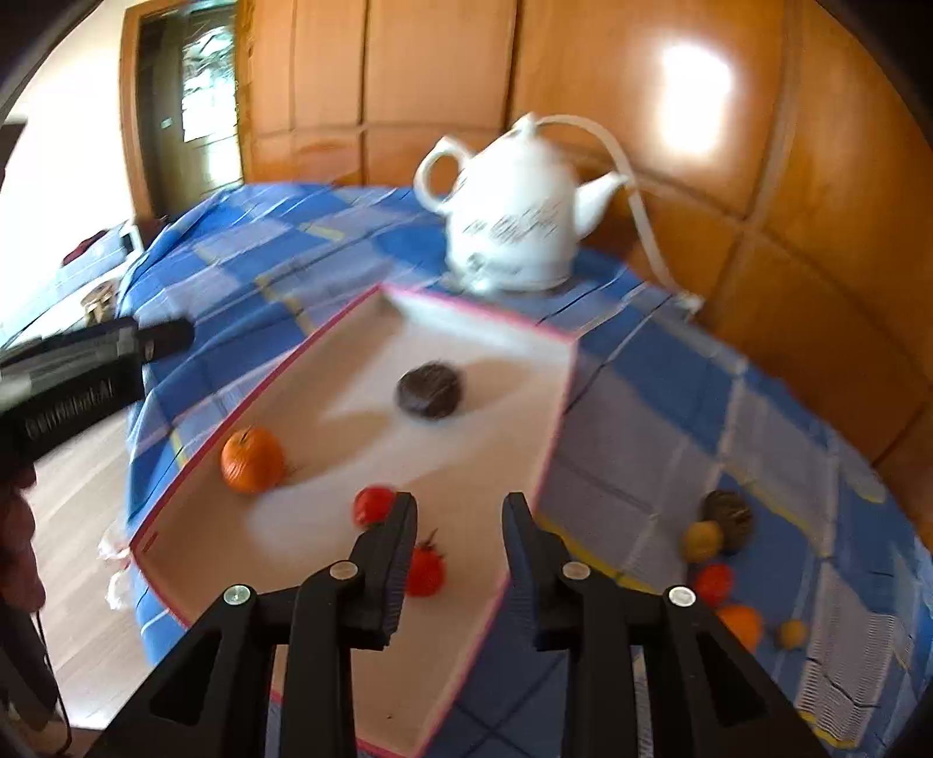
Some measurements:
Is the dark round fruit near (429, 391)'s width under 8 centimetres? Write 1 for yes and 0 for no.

1

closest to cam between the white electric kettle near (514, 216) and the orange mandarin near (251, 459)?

The orange mandarin is closest.

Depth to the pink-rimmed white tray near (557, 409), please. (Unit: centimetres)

About 22.7 centimetres from the camera.

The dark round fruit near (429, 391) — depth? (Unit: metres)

That's 0.231 metres.

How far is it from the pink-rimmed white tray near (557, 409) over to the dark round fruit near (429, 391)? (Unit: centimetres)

It comes to 8.4 centimetres.

